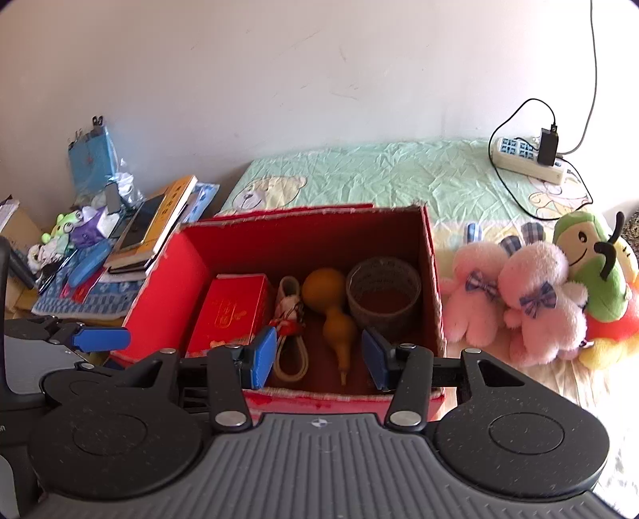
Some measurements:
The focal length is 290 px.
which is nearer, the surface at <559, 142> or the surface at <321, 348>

surface at <321, 348>

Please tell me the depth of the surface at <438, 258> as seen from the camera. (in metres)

0.40

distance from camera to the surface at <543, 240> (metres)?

0.28

